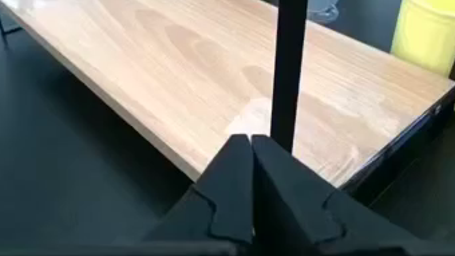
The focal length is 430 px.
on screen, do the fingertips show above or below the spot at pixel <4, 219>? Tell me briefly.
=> In the image, the fingertips are above the spot at pixel <4, 219>.
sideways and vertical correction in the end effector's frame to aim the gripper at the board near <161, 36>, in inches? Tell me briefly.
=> You'd move 2.2 in to the left and 1.5 in down.
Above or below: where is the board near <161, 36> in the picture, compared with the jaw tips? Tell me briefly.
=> In the picture, the board near <161, 36> is above the jaw tips.
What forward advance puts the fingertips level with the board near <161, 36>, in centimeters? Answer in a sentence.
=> Only counting the approach direction, the board near <161, 36> is forward of the fingertip plane by 27.6 cm.
